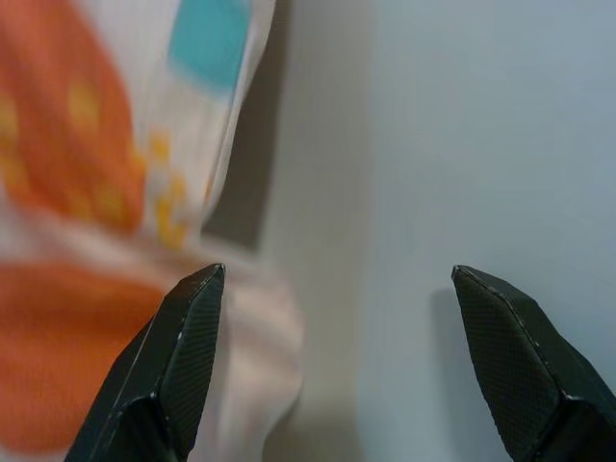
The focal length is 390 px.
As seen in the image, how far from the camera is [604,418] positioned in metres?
0.067

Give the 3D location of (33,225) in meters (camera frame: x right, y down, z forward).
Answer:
(-0.082, -0.001, 0.114)

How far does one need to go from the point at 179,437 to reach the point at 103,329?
0.036 metres

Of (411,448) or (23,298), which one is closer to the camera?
(23,298)

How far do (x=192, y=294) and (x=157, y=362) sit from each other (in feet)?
0.065

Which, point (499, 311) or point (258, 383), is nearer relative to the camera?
point (499, 311)

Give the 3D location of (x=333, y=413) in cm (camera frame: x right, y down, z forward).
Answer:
(1.0, 7.1, 14.7)

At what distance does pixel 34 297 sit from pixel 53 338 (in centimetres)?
1.1

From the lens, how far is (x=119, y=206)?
113 mm

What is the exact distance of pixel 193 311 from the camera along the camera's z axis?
0.277 ft

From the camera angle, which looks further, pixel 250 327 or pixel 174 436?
pixel 250 327

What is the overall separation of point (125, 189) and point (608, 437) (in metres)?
0.124

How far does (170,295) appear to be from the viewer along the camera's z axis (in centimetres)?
8.9

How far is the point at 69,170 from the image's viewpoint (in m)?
0.107

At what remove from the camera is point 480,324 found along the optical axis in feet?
0.305

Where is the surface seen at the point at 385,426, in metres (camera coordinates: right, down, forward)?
(0.027, 0.069, 0.134)

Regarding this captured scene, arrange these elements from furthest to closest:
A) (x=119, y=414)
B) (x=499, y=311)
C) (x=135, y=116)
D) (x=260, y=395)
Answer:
(x=260, y=395), (x=135, y=116), (x=499, y=311), (x=119, y=414)

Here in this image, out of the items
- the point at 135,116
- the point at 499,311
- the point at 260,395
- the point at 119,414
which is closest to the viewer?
the point at 119,414

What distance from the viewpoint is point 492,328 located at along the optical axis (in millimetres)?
86

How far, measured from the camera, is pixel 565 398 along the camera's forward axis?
0.065 metres

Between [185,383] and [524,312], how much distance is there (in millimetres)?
72

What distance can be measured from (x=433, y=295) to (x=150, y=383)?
0.092 metres

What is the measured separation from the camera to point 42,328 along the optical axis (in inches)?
3.64
